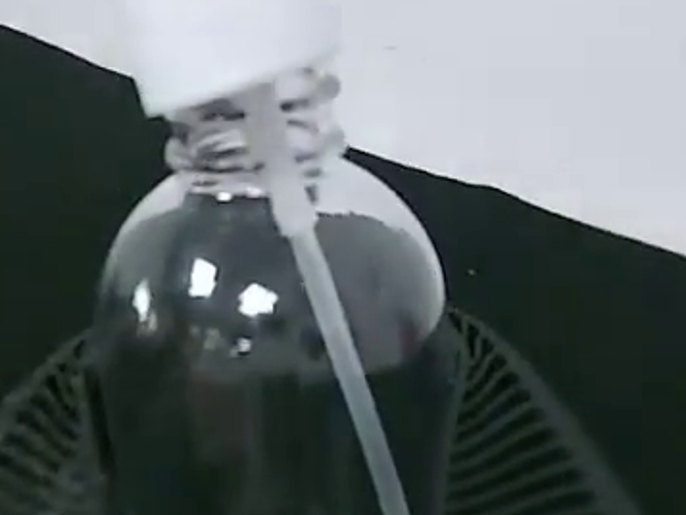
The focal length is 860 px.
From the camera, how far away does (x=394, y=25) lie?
1.016ft

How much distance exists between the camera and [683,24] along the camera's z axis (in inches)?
10.37

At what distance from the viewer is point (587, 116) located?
0.950 feet

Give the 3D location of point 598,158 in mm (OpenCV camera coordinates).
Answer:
(87, -34, 294)

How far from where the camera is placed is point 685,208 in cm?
28.8

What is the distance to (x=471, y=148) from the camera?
314 mm

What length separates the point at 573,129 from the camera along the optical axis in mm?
293

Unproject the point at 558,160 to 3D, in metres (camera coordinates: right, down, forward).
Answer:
(0.075, -0.034, 0.301)

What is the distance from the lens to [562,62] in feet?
0.937

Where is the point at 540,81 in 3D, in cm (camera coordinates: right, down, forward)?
(6.8, -6.0, 29.2)

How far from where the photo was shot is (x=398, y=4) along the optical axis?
306 millimetres

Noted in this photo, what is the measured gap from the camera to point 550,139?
299mm
